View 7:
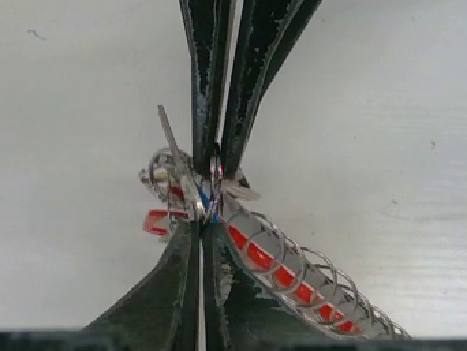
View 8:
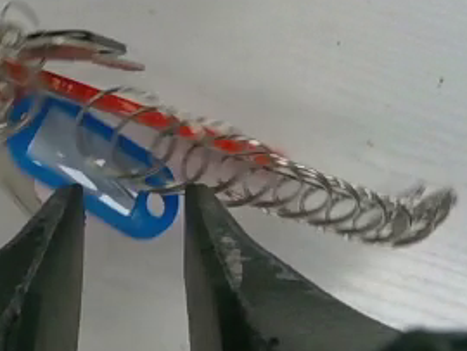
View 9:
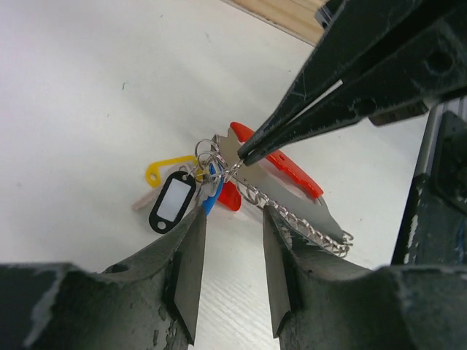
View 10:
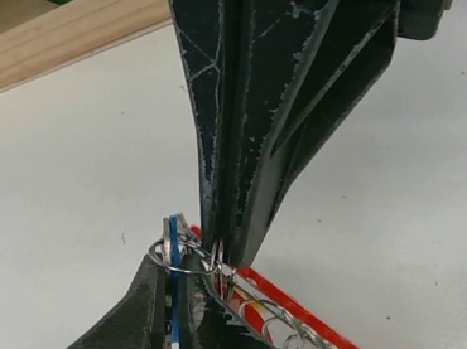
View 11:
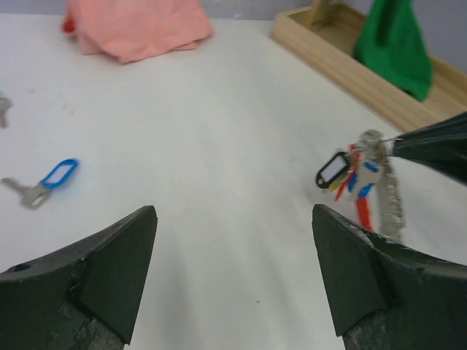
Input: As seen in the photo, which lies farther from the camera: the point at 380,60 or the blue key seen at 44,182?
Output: the point at 380,60
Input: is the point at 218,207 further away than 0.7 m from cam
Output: no
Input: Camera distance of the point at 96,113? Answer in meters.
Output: 0.365 m
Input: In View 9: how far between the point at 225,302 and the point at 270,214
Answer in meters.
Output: 0.109 m
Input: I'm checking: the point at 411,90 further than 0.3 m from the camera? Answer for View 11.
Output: yes
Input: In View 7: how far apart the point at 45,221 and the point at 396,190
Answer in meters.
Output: 0.199 m
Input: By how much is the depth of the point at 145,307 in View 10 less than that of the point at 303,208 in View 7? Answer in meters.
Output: 0.192 m
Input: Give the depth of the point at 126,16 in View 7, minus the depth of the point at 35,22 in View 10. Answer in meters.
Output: -0.089 m
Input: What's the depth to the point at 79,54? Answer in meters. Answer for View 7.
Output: 0.355 m
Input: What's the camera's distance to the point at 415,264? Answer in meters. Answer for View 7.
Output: 0.268 m
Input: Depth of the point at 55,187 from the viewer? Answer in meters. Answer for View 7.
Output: 0.318 m
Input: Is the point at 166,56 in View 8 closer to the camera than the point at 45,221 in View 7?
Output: yes
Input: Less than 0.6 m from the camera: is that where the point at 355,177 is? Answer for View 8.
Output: yes
